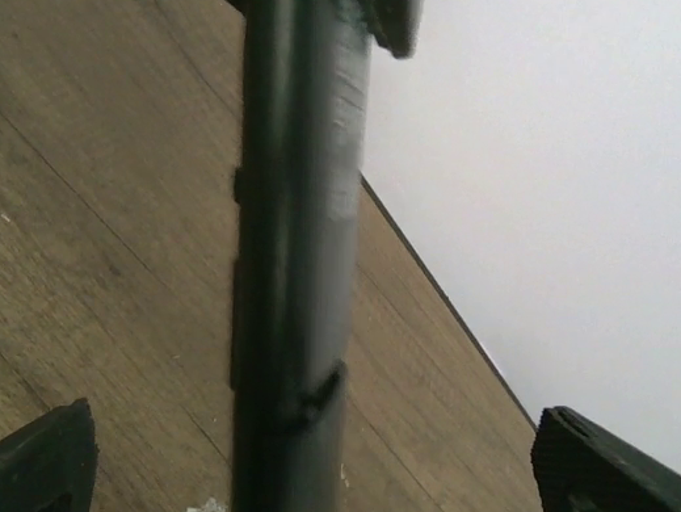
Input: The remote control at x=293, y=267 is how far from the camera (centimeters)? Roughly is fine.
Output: around 7 centimeters
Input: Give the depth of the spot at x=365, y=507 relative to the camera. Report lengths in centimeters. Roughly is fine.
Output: around 30 centimeters
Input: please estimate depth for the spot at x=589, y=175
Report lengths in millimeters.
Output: around 411 millimeters
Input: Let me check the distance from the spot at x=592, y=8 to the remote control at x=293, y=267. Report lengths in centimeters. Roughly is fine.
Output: around 37 centimeters
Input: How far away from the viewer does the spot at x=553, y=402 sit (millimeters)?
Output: around 550 millimeters
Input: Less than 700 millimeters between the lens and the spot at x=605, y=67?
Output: yes
